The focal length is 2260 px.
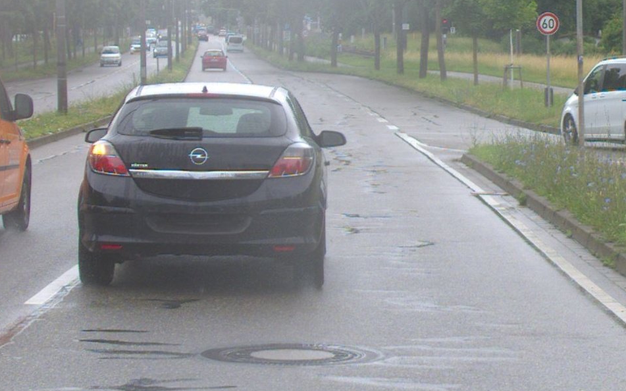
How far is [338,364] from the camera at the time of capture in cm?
1187

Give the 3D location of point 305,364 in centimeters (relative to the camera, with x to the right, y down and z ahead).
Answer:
(-4, 88, 1184)

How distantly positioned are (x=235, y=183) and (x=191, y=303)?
2.69 feet

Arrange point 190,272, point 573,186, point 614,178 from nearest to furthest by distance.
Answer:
1. point 190,272
2. point 614,178
3. point 573,186

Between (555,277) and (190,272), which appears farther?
(555,277)

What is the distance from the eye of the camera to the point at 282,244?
14.5m

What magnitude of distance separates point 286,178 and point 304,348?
2.41m

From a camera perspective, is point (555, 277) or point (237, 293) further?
point (555, 277)

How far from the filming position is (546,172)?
2788 centimetres

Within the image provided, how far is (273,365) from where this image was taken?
1187 centimetres

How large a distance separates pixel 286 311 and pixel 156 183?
116 centimetres

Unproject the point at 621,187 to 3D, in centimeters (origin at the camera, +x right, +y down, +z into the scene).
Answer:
(291, -8, 2122)

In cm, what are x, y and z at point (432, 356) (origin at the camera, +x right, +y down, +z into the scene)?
(64, 86, 1212)

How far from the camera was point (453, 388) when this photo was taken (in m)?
10.9

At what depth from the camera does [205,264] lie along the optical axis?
47.6ft

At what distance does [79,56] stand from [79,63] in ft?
0.56

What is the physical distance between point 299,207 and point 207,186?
24.0 inches

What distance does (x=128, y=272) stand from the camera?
14.6 m

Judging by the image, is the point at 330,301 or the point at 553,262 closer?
the point at 330,301

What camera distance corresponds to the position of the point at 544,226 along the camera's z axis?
22514mm

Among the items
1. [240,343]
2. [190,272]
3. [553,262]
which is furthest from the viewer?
[553,262]

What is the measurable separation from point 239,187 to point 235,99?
689 millimetres

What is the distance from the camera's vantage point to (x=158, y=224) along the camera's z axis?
14490mm
